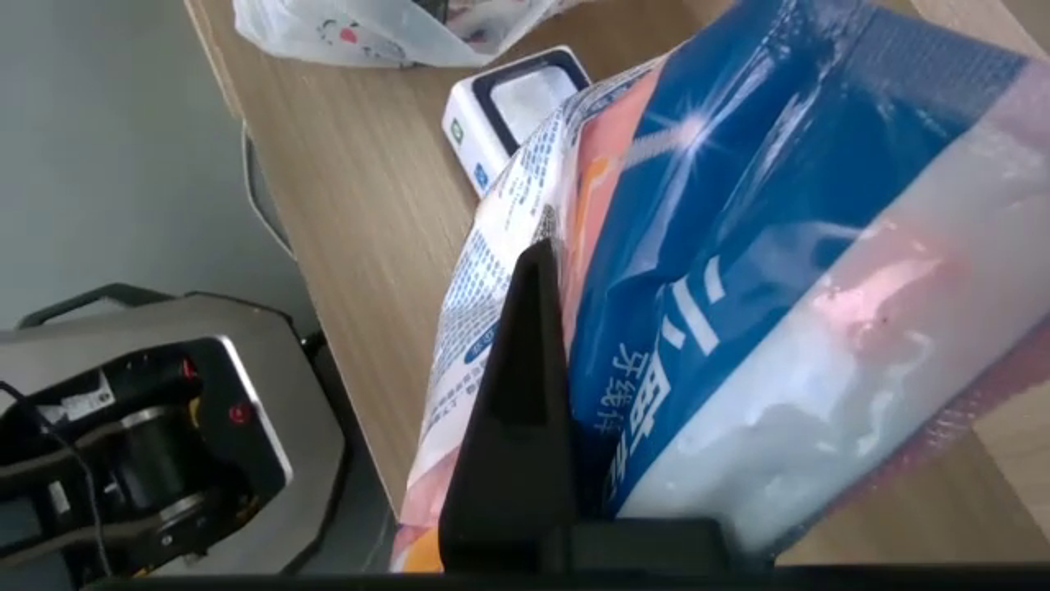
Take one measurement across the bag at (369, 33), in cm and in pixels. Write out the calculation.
Real span ~ 24.0 cm
Endpoints: (240, 33), (524, 33)
Span in the image = 524 - 240 = 284 px
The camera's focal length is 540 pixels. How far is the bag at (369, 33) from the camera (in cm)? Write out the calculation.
Depth = focal length * real span / span in the image = 540 * 24.0 / 284 = 45.6 cm
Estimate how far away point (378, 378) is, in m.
0.386
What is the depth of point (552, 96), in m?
0.431
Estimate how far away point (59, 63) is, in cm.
111.9
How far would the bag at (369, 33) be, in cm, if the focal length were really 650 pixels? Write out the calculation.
Depth = focal length * real span / span in the image = 650 * 24.0 / 284 = 54.9 cm
